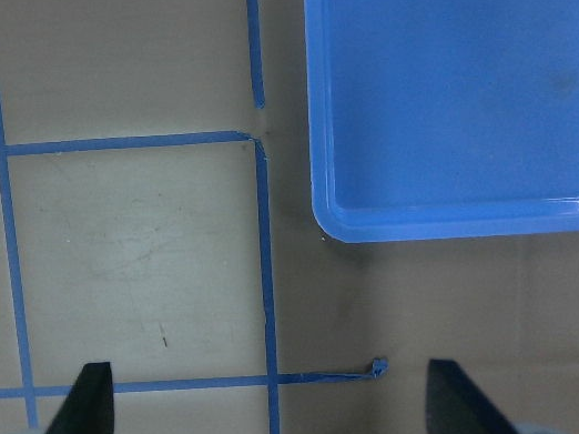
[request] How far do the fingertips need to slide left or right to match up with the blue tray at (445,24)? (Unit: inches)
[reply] 7.0 inches right.
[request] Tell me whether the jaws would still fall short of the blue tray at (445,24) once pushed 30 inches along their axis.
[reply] Nope.
